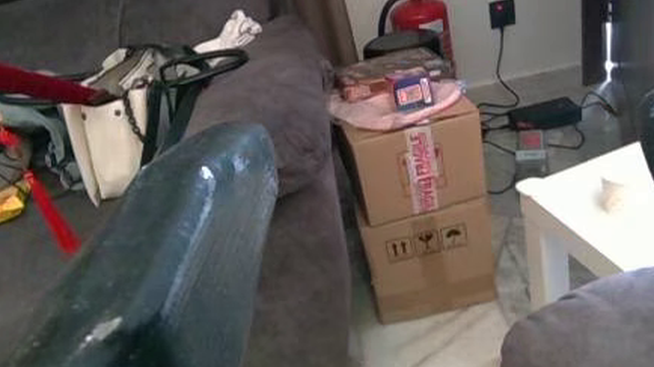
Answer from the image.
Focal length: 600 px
Does the cardboard box located at <433, 265> stretch wider than 40 cm?
=> no
